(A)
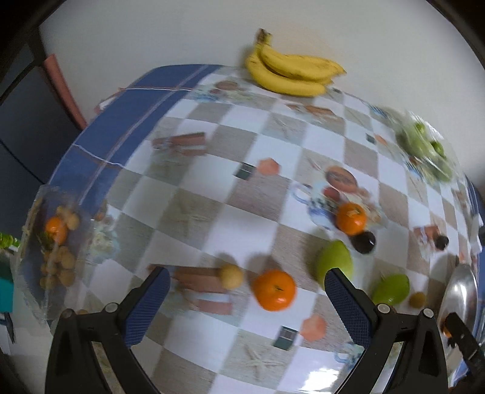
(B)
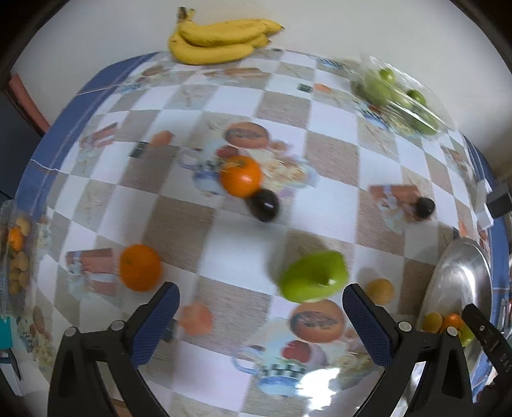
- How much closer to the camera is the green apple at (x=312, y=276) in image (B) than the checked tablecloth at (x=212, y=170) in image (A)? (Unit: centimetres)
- 10.6 cm
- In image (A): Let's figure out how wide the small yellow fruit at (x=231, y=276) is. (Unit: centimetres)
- 2.3 cm
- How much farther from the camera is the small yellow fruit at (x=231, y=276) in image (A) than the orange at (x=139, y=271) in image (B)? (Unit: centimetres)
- 4.0 cm
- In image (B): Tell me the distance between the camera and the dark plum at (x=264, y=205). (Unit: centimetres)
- 15.5 cm
